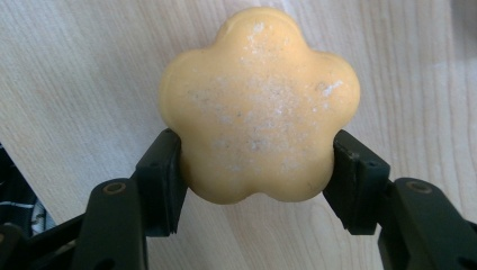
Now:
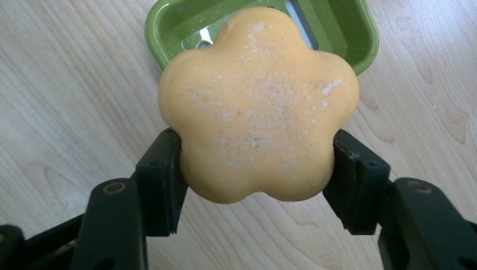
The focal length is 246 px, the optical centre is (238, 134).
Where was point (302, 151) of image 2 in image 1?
moved
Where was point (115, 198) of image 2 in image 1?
on the gripper
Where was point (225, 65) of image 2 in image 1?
moved
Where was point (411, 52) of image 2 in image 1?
out of view
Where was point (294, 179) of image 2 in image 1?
moved
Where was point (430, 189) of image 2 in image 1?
on the gripper
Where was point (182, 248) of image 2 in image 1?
hidden
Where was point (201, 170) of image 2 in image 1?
moved
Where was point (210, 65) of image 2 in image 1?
moved
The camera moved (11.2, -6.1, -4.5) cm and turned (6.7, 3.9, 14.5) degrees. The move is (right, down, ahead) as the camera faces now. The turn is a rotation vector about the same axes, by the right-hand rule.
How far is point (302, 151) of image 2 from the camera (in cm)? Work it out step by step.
Same point in image 1: it moved, so can't triangulate
Depth by eye ~ 7.3 cm
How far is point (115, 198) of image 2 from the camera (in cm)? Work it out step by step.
Same point in image 1: it moves with the camera, so can't triangulate
Depth by eye ~ 6.2 cm
